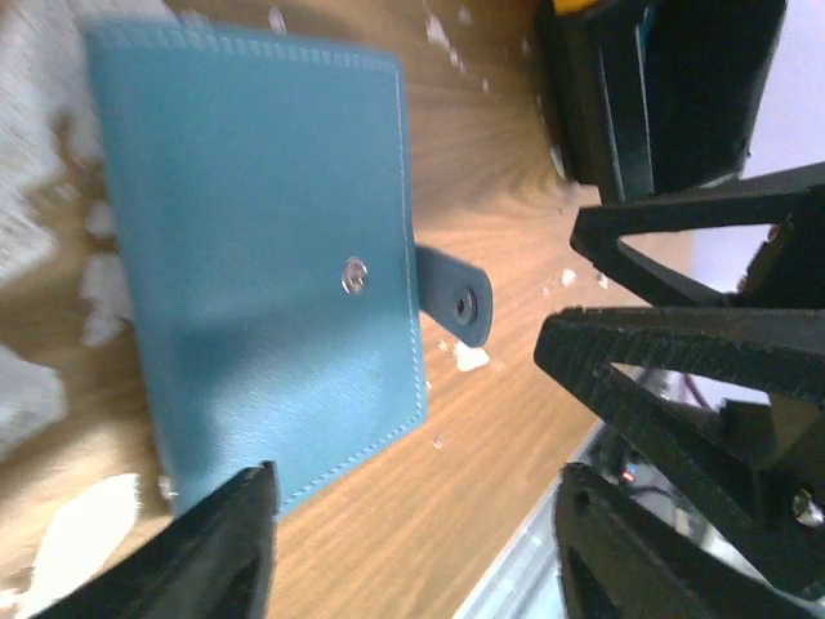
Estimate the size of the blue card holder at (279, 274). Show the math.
Actual size ≈ 10.5 cm
Edge pixels: (260, 32), (344, 472)
Size in pixels = sqrt((344 - 260)^2 + (472 - 32)^2) = 448 px
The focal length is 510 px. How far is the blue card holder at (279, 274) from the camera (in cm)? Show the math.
Depth = focal length * actual size / size in pixels = 510 * 10.5 / 448 = 12.0 cm
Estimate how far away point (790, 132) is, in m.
0.556
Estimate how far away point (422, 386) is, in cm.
15.5
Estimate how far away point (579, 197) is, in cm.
29.5
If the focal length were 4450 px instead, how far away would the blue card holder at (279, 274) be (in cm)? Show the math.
Depth = focal length * actual size / size in pixels = 4450 * 10.5 / 448 = 104.3 cm
